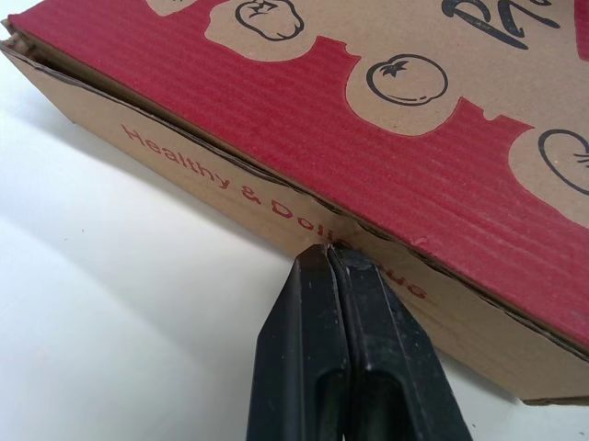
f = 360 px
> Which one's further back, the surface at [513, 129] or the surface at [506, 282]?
The surface at [513, 129]
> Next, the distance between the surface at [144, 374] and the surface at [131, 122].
0.079 m
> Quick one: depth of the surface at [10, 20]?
0.108 m
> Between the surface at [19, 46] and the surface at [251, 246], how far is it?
0.097 m
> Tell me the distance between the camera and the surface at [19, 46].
0.111 m
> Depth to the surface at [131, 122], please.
0.109 m
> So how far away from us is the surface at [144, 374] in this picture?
0.114 m
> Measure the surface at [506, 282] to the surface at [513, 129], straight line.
0.045 m
